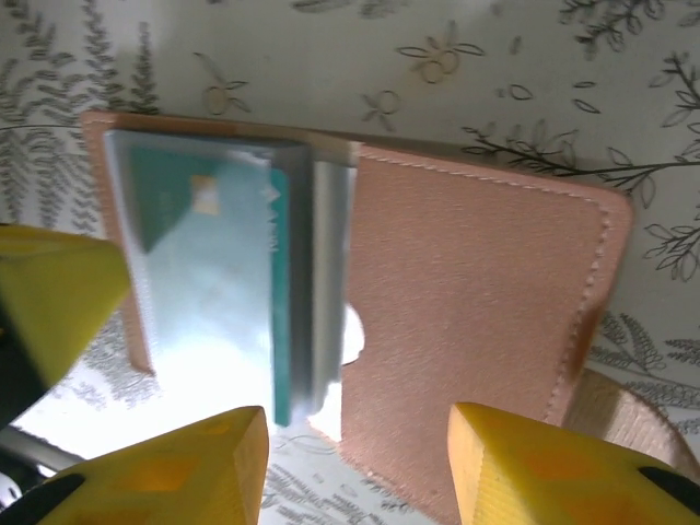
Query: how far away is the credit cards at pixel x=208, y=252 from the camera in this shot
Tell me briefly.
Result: 12.5 centimeters or so.
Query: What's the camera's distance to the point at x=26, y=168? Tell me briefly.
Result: Roughly 16.7 centimeters.
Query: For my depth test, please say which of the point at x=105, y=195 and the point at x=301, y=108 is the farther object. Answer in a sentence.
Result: The point at x=105, y=195 is the farther one.
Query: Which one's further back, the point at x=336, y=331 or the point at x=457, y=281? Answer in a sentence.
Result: The point at x=336, y=331 is the more distant one.
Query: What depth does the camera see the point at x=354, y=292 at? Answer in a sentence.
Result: It's about 11.5 centimeters away.
